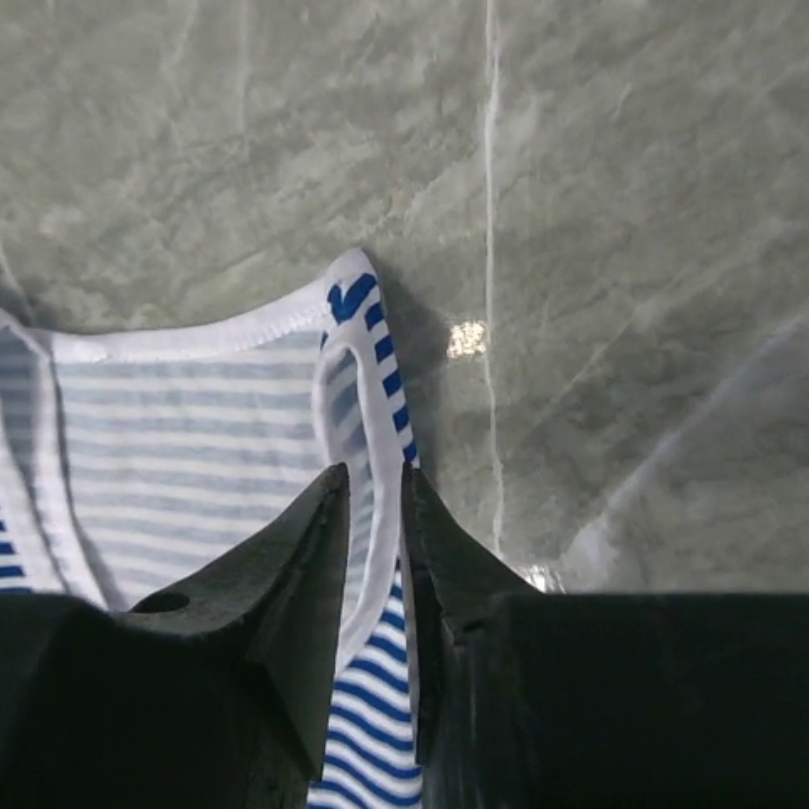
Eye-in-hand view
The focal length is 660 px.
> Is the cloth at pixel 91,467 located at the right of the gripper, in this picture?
No.
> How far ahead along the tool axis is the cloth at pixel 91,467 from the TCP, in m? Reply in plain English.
The remaining forward travel before the fingers are even with the cloth at pixel 91,467 is 0.053 m.
